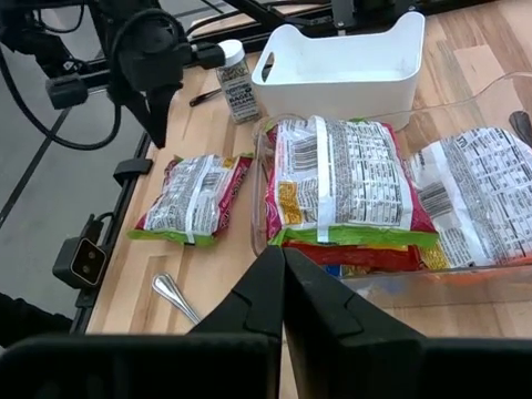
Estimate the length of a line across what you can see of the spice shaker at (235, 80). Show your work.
Real size ≈ 3.8 cm
Edge pixels: (220, 85), (249, 77)
Apparent size = √((249 - 220)² + (85 - 77)²) = 30 px
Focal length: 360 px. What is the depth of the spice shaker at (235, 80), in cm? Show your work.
Depth = focal length × real size / apparent size = 360 × 3.8 / 30 = 45.6 cm
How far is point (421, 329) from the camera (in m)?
0.304
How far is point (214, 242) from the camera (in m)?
0.396
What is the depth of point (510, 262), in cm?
25.0
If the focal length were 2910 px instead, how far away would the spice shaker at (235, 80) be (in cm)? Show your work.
Depth = focal length × real size / apparent size = 2910 × 3.8 / 30 = 368.6 cm
